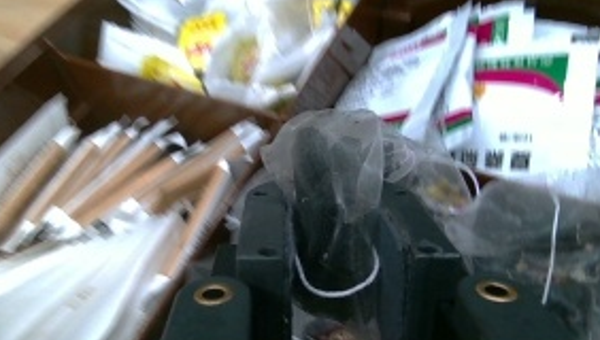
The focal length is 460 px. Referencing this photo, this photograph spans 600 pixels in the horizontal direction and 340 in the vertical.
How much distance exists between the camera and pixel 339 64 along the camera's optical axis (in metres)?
0.22

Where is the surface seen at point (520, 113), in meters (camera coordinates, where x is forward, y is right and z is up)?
(0.182, 0.085, 0.022)

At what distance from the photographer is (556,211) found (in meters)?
0.14

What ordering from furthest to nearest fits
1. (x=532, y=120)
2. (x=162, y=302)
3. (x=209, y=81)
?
1. (x=209, y=81)
2. (x=532, y=120)
3. (x=162, y=302)

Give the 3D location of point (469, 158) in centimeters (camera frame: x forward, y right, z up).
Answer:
(18.1, 6.5, 0.4)

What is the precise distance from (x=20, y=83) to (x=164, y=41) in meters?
0.07

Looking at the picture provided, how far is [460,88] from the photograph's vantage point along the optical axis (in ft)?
0.60

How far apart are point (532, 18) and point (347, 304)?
174 mm

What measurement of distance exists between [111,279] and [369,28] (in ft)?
0.58

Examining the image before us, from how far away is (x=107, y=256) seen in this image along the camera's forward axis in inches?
5.81

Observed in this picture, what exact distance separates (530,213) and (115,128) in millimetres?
168

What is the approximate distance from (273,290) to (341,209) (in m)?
0.03

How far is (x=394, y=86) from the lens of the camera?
0.20m

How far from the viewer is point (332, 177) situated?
0.10 metres

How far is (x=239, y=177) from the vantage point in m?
0.16

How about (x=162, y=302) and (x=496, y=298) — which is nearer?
(x=496, y=298)

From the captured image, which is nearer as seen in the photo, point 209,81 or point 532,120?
point 532,120

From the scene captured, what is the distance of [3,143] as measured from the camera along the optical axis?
7.91 inches

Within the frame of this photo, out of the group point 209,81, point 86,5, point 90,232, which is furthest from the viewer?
point 86,5

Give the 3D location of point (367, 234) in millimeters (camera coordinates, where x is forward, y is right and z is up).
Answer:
(96, 14, -14)

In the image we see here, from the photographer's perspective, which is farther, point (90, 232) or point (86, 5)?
point (86, 5)

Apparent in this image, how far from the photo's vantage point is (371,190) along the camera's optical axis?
0.316 feet

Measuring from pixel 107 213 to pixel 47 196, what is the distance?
4.4 centimetres
